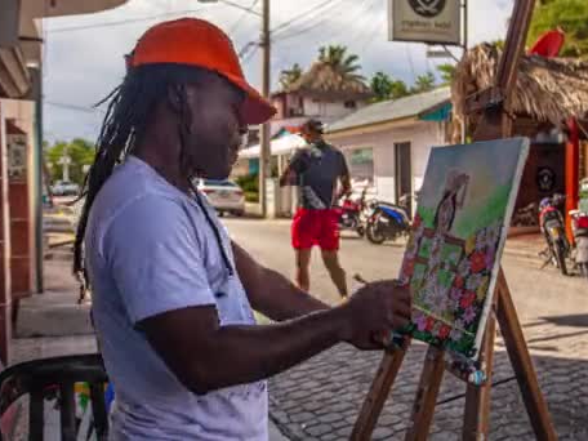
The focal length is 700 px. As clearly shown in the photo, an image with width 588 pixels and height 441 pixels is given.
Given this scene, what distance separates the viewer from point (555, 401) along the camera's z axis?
4430 millimetres

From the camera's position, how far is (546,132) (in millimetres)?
15480

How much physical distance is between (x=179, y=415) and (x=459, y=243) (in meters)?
1.57

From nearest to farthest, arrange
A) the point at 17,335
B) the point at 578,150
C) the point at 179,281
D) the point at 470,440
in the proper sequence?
the point at 179,281
the point at 470,440
the point at 17,335
the point at 578,150

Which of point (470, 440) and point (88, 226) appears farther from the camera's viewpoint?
point (470, 440)

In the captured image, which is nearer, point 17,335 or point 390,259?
point 17,335

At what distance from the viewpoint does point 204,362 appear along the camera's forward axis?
1.35 m

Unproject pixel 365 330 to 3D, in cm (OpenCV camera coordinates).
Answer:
(15, 24, 152)

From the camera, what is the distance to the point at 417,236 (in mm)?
3154

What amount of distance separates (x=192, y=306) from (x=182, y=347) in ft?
0.27

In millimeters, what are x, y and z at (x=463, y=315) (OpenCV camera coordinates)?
(616, 344, 2545)

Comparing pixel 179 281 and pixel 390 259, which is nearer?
pixel 179 281

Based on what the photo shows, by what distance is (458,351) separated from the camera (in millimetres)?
2530

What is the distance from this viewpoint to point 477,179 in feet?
9.05

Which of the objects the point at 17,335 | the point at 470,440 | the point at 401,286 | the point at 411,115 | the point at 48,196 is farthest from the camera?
the point at 48,196

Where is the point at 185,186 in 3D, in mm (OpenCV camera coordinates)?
(-243, -76, 1578)

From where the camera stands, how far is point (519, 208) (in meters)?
14.9

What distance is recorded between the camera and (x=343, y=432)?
13.3 ft

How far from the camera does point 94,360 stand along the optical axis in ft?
8.12

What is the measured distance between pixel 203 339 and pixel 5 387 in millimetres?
1249

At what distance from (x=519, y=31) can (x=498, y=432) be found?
2.33 meters

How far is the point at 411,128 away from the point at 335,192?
11.4 metres

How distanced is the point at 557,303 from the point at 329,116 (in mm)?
40062
